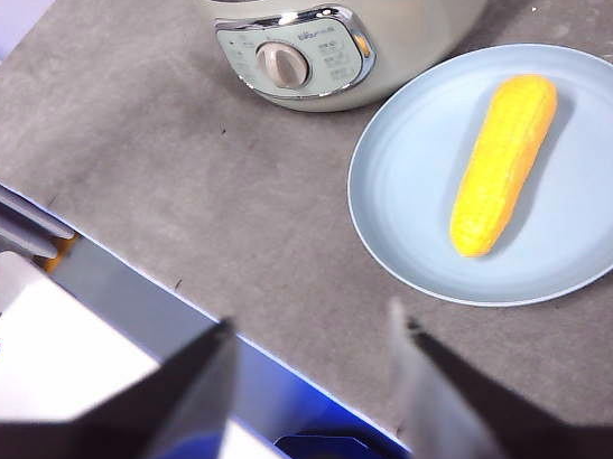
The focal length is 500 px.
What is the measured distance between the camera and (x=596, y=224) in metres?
0.303

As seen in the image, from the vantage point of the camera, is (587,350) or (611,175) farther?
(611,175)

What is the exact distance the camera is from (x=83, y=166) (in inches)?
21.69

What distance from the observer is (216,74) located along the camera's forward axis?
0.534 meters

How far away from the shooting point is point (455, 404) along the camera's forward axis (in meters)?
0.087

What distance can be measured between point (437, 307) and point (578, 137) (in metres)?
0.148

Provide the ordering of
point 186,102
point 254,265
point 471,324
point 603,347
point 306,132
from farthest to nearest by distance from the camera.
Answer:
point 186,102 → point 306,132 → point 254,265 → point 471,324 → point 603,347

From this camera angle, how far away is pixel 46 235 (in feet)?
5.277

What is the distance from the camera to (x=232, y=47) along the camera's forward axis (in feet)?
1.242

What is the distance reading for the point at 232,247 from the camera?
1.367 ft

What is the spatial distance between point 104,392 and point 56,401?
0.159 ft

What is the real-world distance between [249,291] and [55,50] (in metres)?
0.525

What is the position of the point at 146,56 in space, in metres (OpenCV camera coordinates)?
(-0.190, -0.206, 0.606)

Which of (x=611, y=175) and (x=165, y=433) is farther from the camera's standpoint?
(x=611, y=175)

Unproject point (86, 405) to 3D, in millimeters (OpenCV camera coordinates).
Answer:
(-172, 139, 403)

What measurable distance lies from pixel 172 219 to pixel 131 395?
15.16 inches

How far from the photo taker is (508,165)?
30.8 cm

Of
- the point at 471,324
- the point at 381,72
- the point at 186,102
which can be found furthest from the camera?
the point at 186,102

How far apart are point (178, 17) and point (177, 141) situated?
203 millimetres

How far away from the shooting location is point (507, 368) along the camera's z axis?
291 millimetres

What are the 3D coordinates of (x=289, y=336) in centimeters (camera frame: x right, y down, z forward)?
(-1.2, 7.6, 35.8)

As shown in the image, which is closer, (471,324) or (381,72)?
(471,324)

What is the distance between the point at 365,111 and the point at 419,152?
0.237 ft
